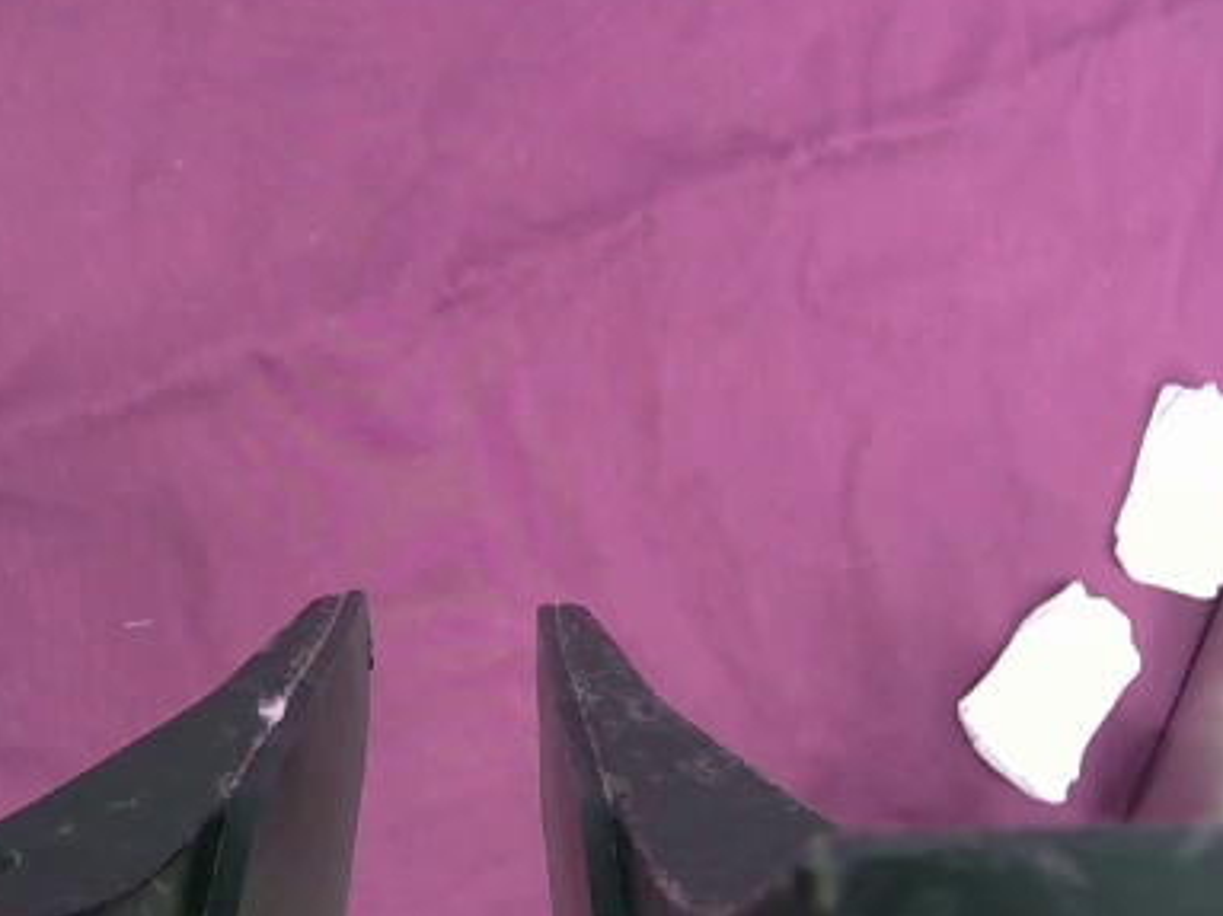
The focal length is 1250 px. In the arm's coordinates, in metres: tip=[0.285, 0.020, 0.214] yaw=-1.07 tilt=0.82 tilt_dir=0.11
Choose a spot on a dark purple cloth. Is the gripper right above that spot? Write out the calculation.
Dark purple cloth: pixel (164, 170)
Where the gripper would land: (197, 449)
Gap right in the image ≈ -0.005 m
Gap up in the image ≈ 0.072 m
Image right, in the arm's axes = (cos(yaw), sin(yaw)) = (cos(-1.07), sin(-1.07)) = (0.480, -0.877)
Image up, in the arm's axes = (-sin(yaw), cos(yaw)) = (0.877, 0.480)
Move = gap right × image right + gap up × image up = -0.005 × (0.480, -0.877) + 0.072 × (0.877, 0.480) = (0.061, 0.039) m
New position = tip + move = (0.285, 0.020) + (0.061, 0.039) = (0.346, 0.059) m
Distance to move = √(0.061² + 0.039²) = 0.072 m
Lined up (within 0.02 m)? 0.072 ≥ 0.02, so no
